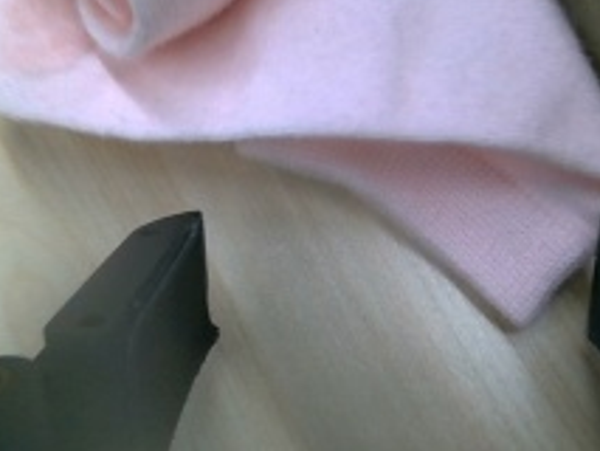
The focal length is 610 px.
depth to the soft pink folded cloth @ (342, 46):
106 millimeters
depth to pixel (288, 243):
117 millimeters
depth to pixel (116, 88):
116 millimeters
